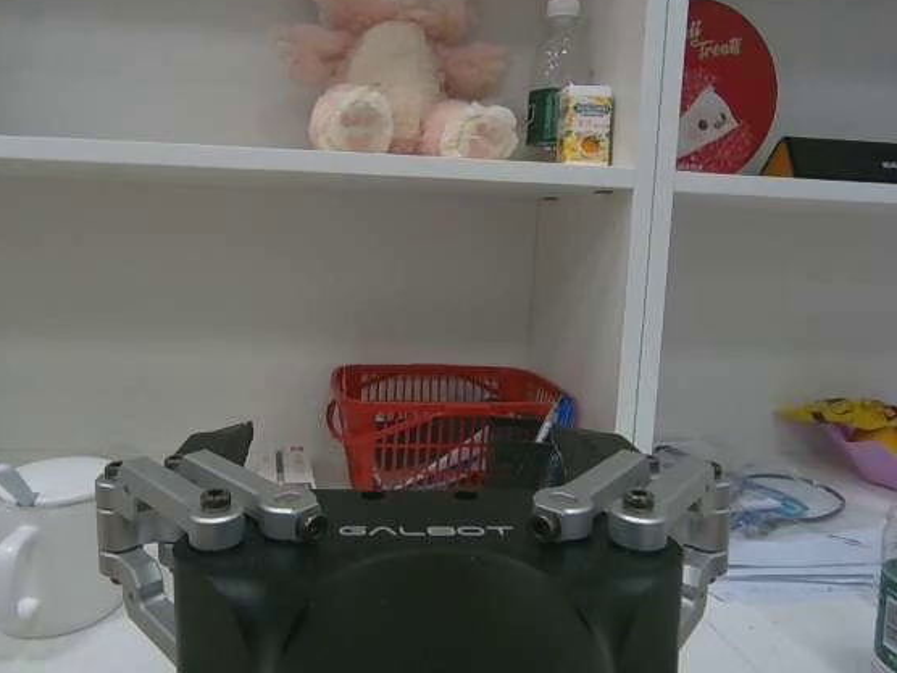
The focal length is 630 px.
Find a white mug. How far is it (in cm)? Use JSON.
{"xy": [49, 591], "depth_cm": 41.4}
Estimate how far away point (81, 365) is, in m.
0.753
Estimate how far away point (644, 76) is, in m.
0.547
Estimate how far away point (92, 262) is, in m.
0.742
